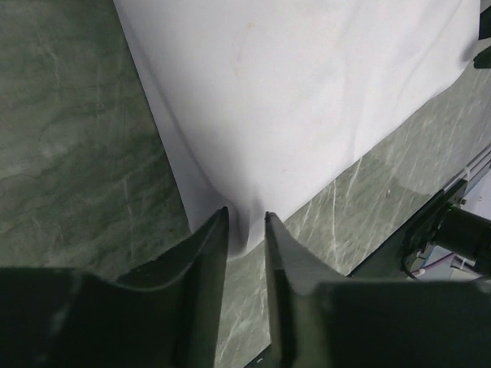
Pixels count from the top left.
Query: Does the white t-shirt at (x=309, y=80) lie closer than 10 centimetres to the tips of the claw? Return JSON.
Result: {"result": true}
